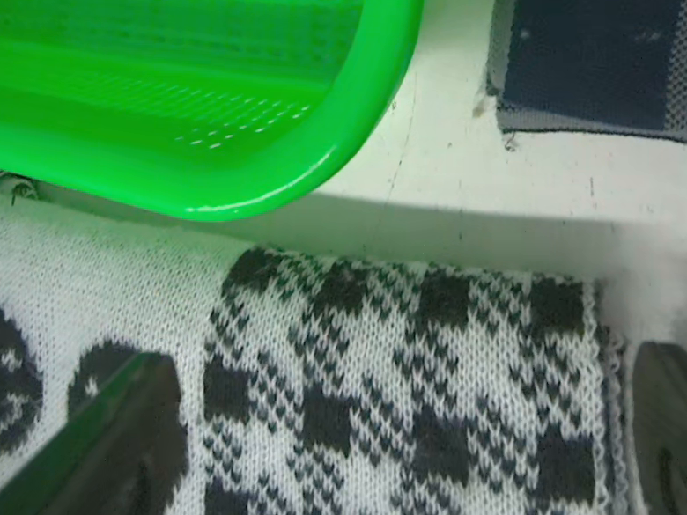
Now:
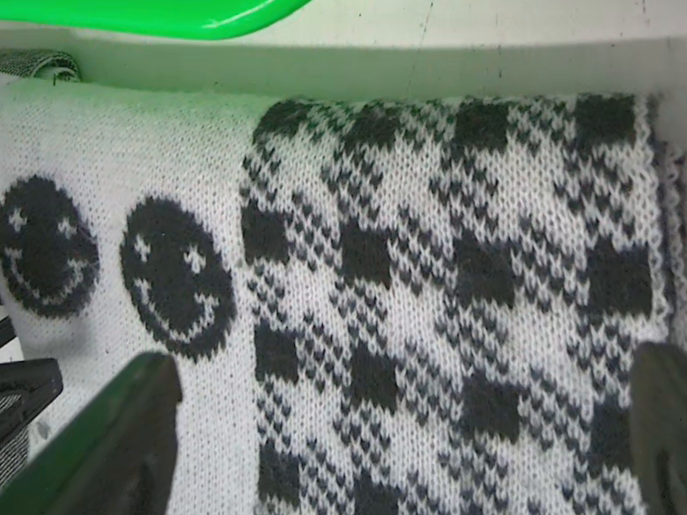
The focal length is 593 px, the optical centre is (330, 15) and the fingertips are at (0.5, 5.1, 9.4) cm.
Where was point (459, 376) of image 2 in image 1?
out of view
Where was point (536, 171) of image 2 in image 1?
[494, 352]
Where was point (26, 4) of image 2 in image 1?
[2, 152]
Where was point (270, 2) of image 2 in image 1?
[262, 198]
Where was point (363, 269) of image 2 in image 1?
[324, 436]
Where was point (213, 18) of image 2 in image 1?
[204, 203]
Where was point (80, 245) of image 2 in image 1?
[24, 379]
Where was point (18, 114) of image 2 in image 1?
out of view
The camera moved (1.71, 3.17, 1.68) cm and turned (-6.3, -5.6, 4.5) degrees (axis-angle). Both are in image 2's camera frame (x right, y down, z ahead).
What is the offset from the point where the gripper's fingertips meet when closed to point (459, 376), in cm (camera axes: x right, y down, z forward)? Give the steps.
In image 1: out of view, so can't triangulate
Depth by eye ~ 19.7 cm
Right of the camera ~ 4.3 cm
Down from the camera ~ 11.2 cm
Offset = (right, down, depth) - fingertips = (4.3, 11.2, 19.7) - (0.5, 5.1, 9.4) = (3.8, 6.1, 10.3) cm
Between the fingers? no
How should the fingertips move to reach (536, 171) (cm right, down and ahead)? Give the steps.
In image 1: (494, 352)
Lens distortion: small, but non-square pixels can throw off triangulation
Depth by eye ~ 18.0 cm
Right of the camera ~ 6.2 cm
Down from the camera ~ 4.4 cm
Offset = (right, down, depth) - fingertips = (6.2, 4.4, 18.0) - (0.5, 5.1, 9.4) = (5.7, -0.7, 8.6) cm
Between the fingers? no
